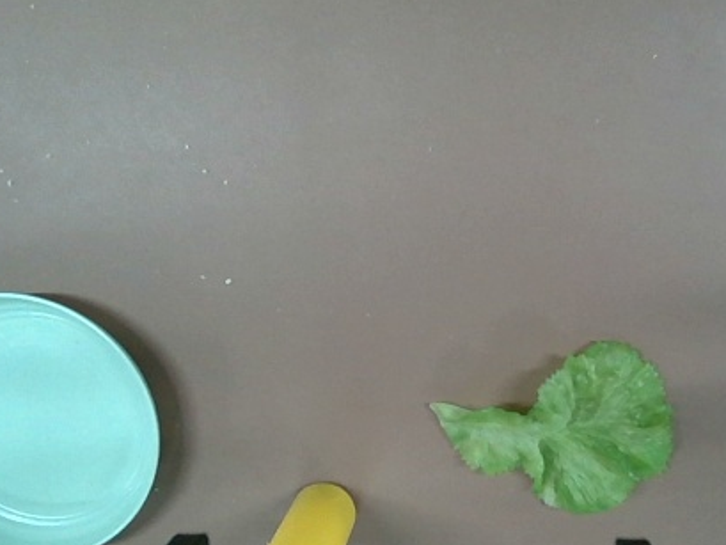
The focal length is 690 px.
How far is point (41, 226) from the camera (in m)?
0.480
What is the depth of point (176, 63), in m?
0.458
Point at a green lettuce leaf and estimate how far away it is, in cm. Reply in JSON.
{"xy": [595, 435], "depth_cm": 48.9}
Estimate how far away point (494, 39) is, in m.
0.452
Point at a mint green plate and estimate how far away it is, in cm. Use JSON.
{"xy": [23, 416], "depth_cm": 49.9}
